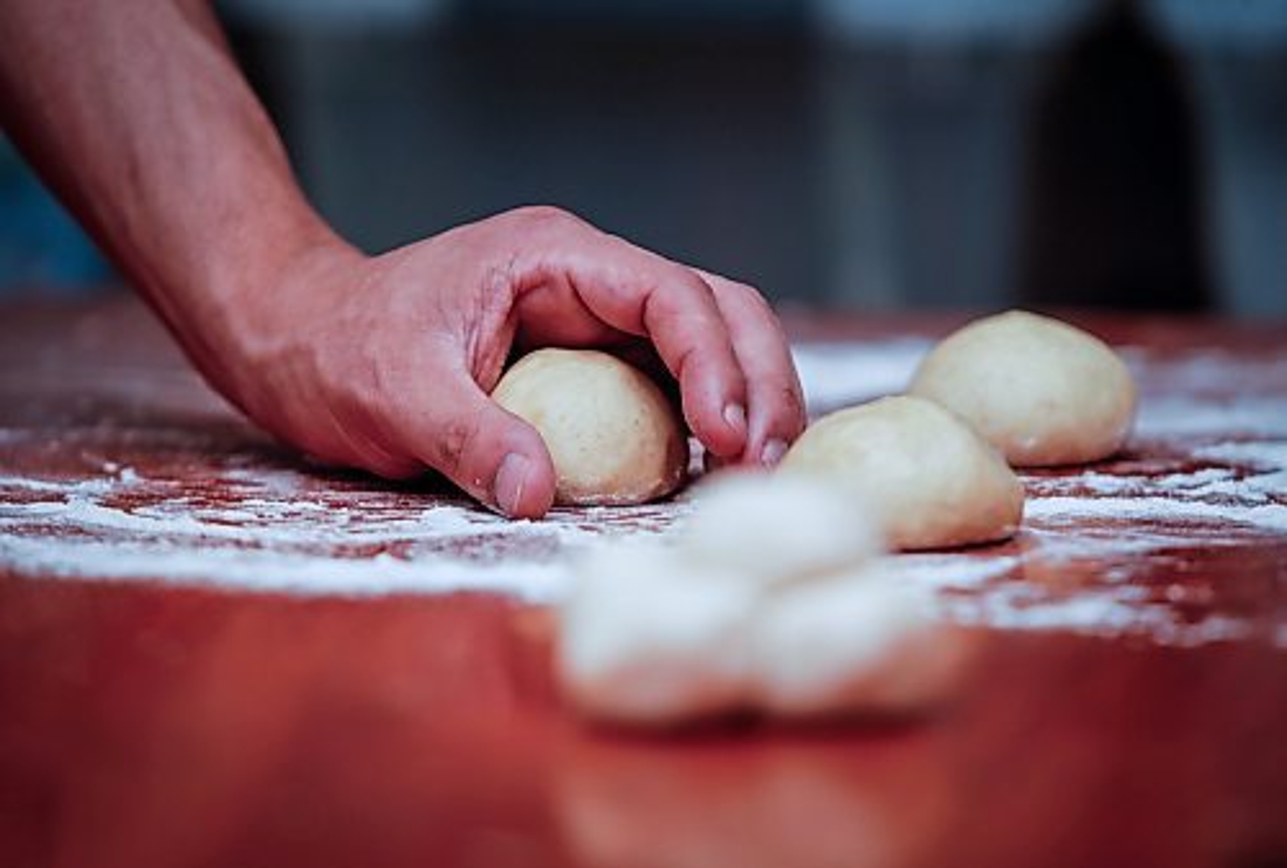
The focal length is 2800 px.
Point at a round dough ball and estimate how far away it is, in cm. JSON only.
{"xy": [915, 472], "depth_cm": 70.0}
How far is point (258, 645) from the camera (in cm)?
60.6
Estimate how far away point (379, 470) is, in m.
0.792
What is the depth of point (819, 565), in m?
0.542
